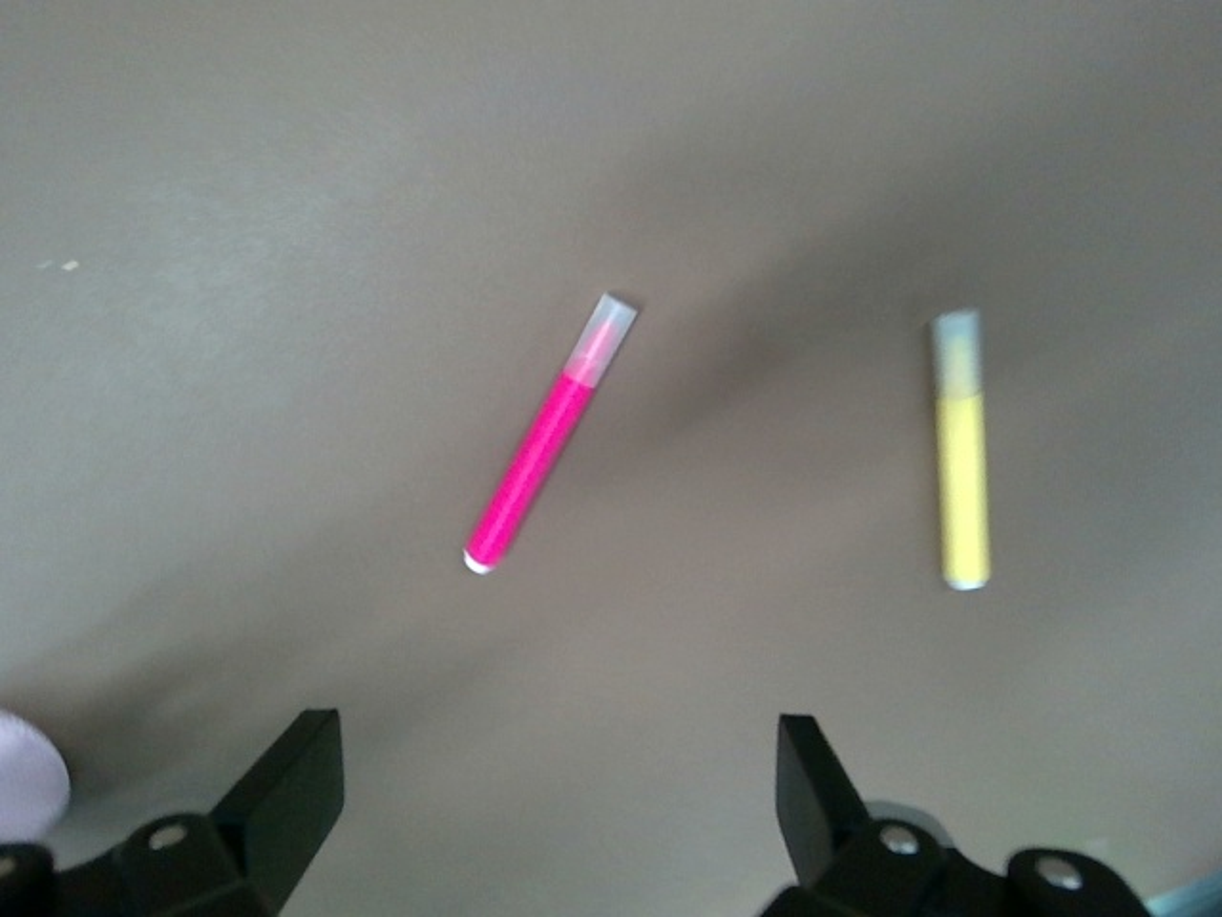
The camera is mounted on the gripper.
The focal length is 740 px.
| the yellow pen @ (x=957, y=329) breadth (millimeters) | 20 |
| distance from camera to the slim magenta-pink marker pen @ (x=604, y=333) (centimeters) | 29.8 |
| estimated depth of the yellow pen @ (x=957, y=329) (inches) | 12.2 |
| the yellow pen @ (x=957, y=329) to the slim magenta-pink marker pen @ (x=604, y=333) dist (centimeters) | 14.9 |
